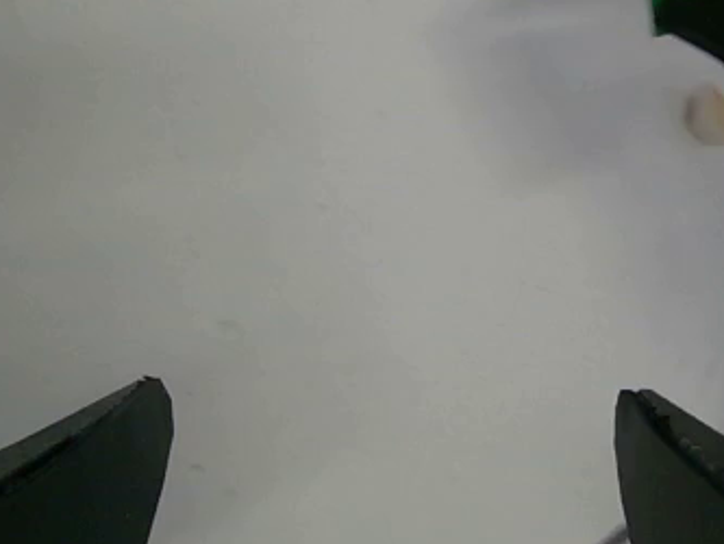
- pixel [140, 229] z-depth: 36.2 centimeters
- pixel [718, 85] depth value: 69.4 centimeters
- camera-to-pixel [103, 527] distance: 12.2 centimeters
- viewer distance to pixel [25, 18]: 33.1 centimeters
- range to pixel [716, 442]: 11.0 centimeters
